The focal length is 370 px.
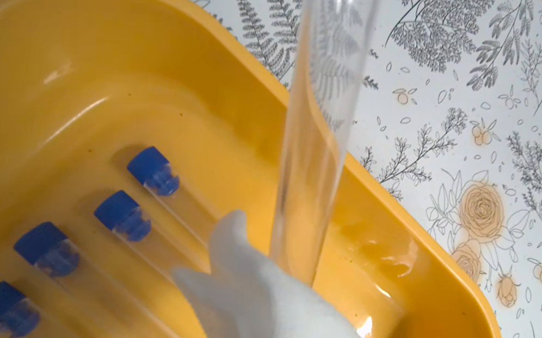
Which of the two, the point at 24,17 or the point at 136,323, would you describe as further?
the point at 136,323

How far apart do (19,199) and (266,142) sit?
4.14 inches

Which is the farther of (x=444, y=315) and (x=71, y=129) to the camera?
(x=71, y=129)

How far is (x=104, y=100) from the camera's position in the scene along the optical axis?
19.9cm

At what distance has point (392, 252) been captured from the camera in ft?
0.57

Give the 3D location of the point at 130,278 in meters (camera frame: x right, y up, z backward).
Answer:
(-0.061, -0.048, -0.187)

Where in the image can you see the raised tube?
(333, 98)

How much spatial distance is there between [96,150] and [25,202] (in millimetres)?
34

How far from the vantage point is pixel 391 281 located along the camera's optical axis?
200mm

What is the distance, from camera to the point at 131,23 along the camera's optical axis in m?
0.16

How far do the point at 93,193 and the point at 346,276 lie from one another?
0.426 ft

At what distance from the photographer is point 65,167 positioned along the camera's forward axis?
0.19 meters

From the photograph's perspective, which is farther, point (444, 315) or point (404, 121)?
point (404, 121)

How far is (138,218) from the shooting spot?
0.602 feet

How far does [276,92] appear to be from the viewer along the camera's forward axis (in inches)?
5.89

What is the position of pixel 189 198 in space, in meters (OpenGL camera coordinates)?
(-0.037, -0.014, -0.197)

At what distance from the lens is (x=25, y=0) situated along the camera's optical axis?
0.463ft

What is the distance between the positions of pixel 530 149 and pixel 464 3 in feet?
0.38
